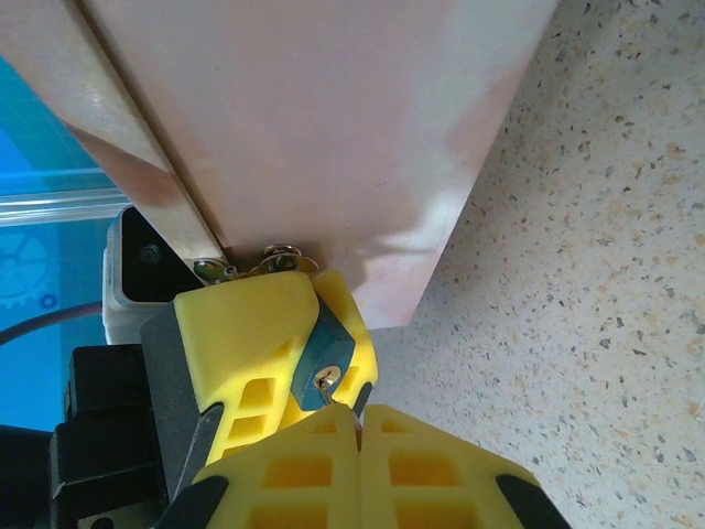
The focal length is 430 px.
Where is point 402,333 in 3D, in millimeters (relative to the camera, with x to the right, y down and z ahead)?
(35, 46, 311)

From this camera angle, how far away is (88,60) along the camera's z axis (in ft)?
0.203

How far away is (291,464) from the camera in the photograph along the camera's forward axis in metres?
0.072

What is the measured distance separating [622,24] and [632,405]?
0.365 ft

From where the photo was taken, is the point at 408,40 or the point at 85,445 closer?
the point at 408,40

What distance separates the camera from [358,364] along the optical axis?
127 mm

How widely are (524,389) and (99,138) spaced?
175mm

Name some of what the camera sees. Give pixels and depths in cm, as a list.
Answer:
- padlock (327, 357): 10.8 cm

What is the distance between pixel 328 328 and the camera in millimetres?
108

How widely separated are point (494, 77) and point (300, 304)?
2.65 inches

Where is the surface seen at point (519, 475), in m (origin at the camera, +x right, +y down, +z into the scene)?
(0.024, 0.030, 0.063)

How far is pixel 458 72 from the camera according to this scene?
76mm

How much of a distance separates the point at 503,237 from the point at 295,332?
113 mm

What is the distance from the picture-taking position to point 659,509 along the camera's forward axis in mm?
127

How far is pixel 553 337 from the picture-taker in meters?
0.162

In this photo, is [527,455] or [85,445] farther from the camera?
[527,455]

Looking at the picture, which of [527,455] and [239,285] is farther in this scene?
[527,455]

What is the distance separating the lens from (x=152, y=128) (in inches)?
2.99
